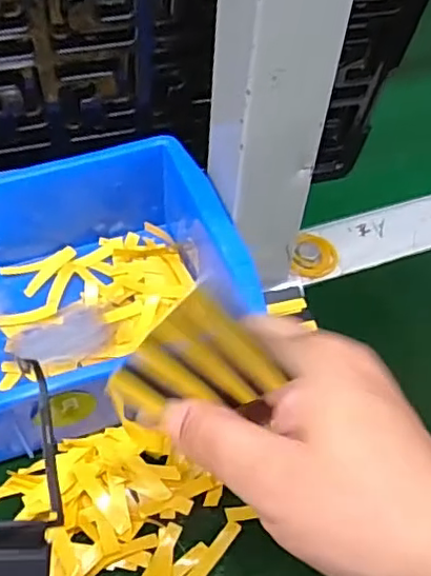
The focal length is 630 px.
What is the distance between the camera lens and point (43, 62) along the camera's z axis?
0.31 metres

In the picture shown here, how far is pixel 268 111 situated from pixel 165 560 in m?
0.20

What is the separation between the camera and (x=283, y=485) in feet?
0.57

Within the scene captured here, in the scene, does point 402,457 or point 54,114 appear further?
point 54,114

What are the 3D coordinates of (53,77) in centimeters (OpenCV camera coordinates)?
(-7.5, -9.5, 31.7)

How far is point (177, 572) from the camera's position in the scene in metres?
0.27

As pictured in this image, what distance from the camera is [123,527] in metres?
0.28

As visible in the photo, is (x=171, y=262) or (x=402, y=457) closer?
(x=402, y=457)

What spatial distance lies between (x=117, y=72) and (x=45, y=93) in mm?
36

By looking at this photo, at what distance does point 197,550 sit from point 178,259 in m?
0.17

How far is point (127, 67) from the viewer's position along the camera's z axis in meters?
0.33

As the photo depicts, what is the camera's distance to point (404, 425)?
0.614 feet

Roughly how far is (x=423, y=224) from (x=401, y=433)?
10.43 inches

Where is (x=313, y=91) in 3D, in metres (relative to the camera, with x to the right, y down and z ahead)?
(0.042, -0.081, 0.284)

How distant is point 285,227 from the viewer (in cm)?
34.5

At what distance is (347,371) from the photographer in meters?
0.19

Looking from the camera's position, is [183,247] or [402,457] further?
[183,247]

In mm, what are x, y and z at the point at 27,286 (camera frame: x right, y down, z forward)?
(-104, 1, 359)

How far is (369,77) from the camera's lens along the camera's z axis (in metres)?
0.38

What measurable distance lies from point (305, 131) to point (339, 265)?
0.12 meters

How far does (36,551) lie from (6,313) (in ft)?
0.62
